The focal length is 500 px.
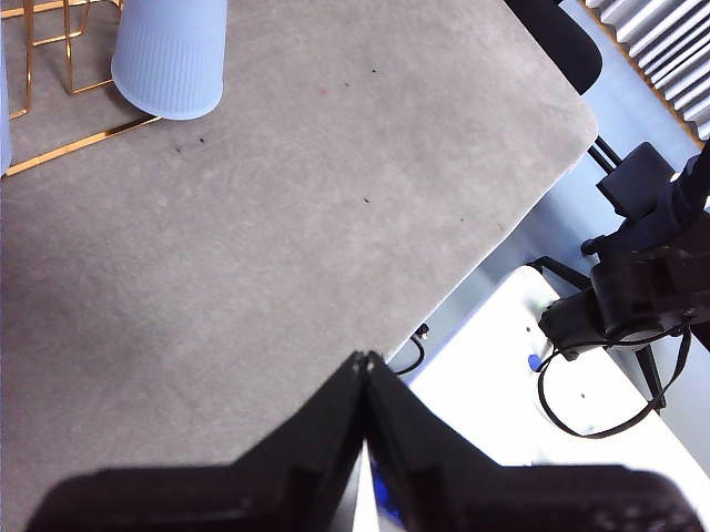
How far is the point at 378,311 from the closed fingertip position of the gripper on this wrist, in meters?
0.333

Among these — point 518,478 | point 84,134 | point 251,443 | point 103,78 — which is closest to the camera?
point 518,478

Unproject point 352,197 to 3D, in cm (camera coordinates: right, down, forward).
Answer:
(-1.1, -6.9, 50.3)

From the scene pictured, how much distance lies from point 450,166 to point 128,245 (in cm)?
36.9

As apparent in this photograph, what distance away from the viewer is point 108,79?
0.422 metres

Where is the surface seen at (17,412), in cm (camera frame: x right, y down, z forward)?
(-21.0, 8.9, 30.6)

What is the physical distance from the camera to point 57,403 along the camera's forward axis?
0.318 m

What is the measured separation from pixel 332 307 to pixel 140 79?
9.09 inches

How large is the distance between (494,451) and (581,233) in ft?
6.324

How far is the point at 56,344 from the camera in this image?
33.0cm

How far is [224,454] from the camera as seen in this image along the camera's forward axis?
13.97 inches

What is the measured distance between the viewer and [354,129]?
542 millimetres

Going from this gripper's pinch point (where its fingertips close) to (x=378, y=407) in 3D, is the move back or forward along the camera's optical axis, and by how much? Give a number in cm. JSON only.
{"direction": "back", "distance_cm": 3.4}

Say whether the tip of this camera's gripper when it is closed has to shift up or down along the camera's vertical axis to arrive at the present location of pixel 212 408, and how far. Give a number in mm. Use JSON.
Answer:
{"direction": "down", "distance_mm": 75}

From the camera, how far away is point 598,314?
489mm

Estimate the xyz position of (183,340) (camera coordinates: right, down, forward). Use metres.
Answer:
(-0.132, 0.054, 0.370)

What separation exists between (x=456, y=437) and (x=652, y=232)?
5.518 feet

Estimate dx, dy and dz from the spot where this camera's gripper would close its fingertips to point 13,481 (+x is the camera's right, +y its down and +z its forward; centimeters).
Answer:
(-20.3, 9.8, 16.0)

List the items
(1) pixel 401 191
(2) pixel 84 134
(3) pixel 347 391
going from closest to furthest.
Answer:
(3) pixel 347 391 → (2) pixel 84 134 → (1) pixel 401 191

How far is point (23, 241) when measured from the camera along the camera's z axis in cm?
34.3

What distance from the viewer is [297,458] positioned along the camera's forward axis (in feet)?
0.262

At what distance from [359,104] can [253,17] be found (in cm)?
14.1

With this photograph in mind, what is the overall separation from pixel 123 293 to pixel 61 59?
206mm

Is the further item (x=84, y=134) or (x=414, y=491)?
(x=84, y=134)

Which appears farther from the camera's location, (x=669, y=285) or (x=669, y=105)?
(x=669, y=105)

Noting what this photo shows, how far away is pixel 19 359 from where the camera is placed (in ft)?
1.039
